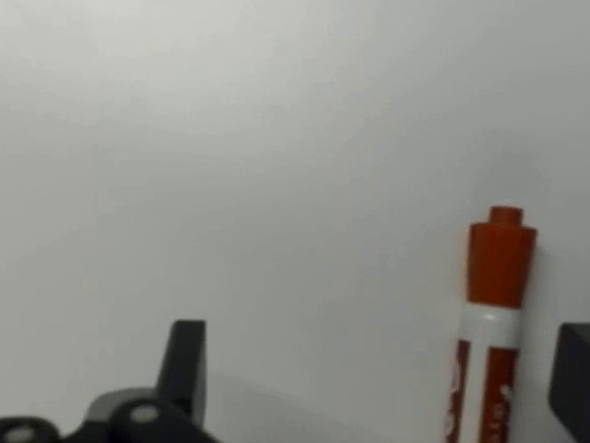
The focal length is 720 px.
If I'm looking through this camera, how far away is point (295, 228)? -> Roughly 219 mm.
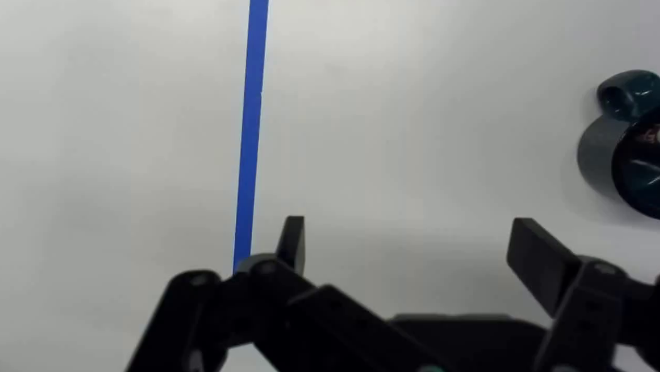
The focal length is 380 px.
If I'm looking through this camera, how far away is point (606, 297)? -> Roughly 94 mm.
